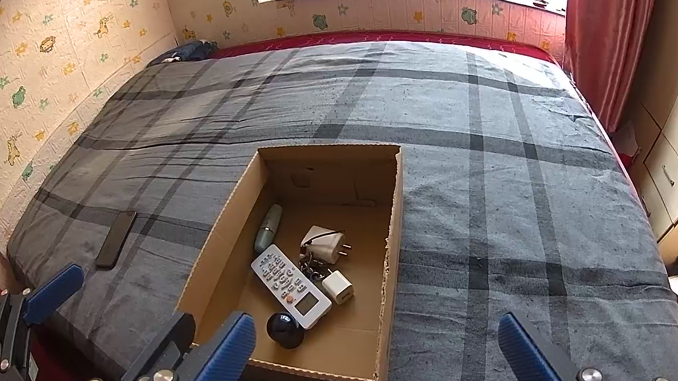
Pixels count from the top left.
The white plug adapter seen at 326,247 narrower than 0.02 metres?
no
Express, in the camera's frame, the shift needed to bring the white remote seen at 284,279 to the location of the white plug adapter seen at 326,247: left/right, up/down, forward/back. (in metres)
0.05 metres right; 0.04 metres up; 0.02 metres forward
